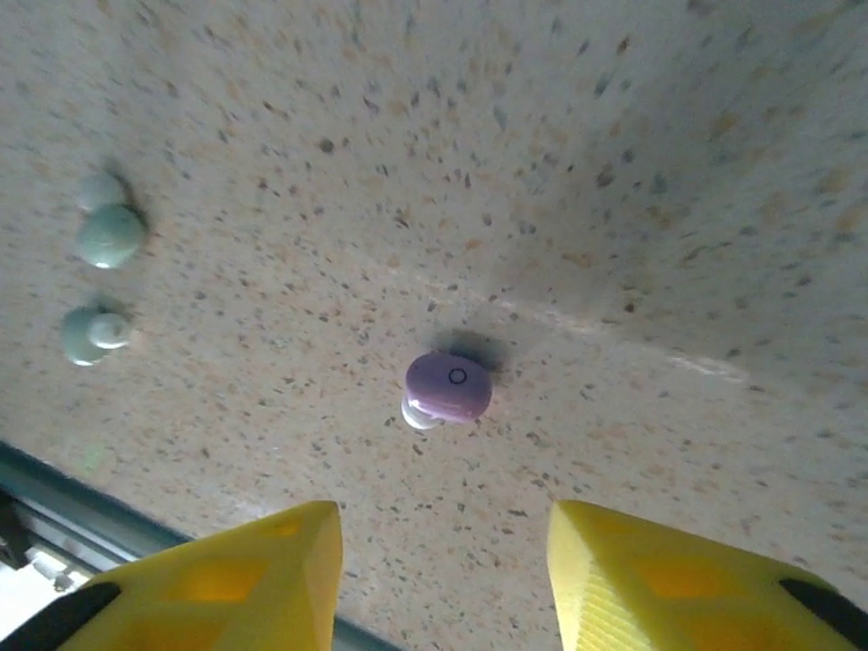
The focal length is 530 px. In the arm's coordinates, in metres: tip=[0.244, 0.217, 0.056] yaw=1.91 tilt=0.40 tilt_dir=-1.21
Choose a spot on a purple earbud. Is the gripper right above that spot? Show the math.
Purple earbud: pixel (448, 387)
Spot straight below the gripper: (516, 391)
Error right in the picture ≈ -0.013 m
Error up in the picture ≈ 0.006 m
Picture right, in the arm's axes = (cos(yaw), sin(yaw)) = (cos(1.91), sin(1.91)) = (-0.333, 0.943)
Picture up, in the arm's axes = (-sin(yaw), cos(yaw)) = (-0.943, -0.333)
Move = error right × picture right + error up × picture up = -0.013 × (-0.333, 0.943) + 0.006 × (-0.943, -0.333) = (-0.001, -0.014) m
Target = tip + move = (0.244, 0.217) + (-0.001, -0.014) = (0.243, 0.203) m
Length of the move = √((-0.001)² + (-0.014)²) = 0.014 m
Lined up (within 0.02 m)? 0.014 < 0.02, so yes
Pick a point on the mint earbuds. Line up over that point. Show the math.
Mint earbuds: pixel (109, 233)
Spot straight below the gripper: (516, 391)
Error right in the picture ≈ -0.118 m
Error up in the picture ≈ 0.032 m
Picture right, in the arm's axes = (cos(yaw), sin(yaw)) = (cos(1.91), sin(1.91)) = (-0.333, 0.943)
Picture up, in the arm's axes = (-sin(yaw), cos(yaw)) = (-0.943, -0.333)
Move = error right × picture right + error up × picture up = -0.118 × (-0.333, 0.943) + 0.032 × (-0.943, -0.333) = (0.009, -0.122) m
Target = tip + move = (0.244, 0.217) + (0.009, -0.122) = (0.253, 0.095) m
Length of the move = √(0.009² + (-0.122)²) = 0.122 m
Lined up before moving (within 0.02 m)? 0.122 ≥ 0.02, so no
